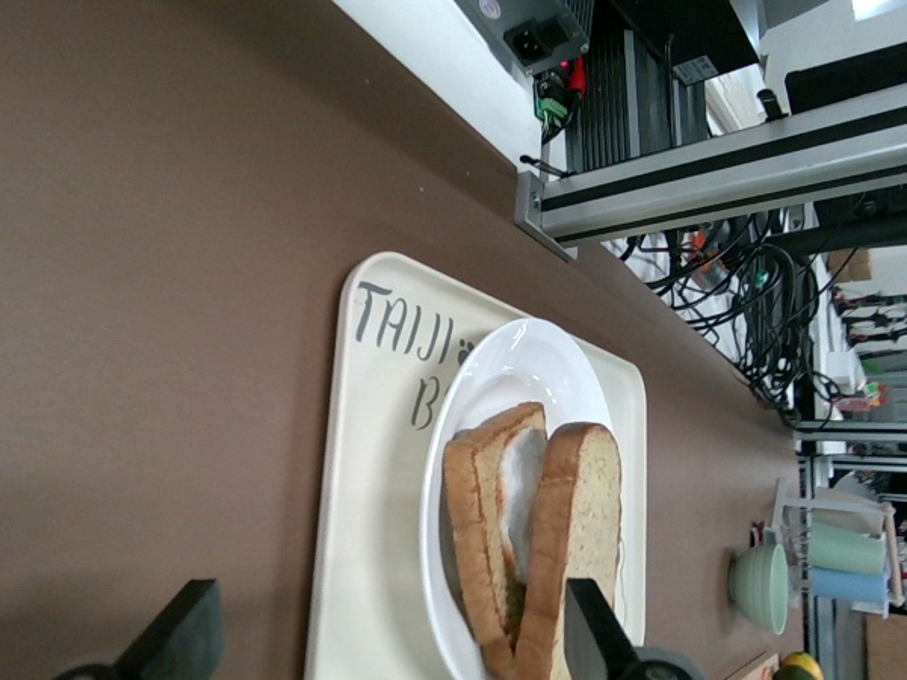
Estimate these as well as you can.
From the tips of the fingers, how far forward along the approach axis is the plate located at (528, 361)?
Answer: Approximately 22.7 centimeters.
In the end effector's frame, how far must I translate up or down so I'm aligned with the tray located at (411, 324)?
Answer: Up 7.3 centimeters.
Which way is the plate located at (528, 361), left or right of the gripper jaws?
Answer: Right.
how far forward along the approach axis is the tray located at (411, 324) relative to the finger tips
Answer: Approximately 15.7 centimeters.
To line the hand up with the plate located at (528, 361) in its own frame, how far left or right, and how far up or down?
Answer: Right 7.4 centimeters and up 4.8 centimeters.
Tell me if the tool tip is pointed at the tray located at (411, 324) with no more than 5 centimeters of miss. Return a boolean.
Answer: False
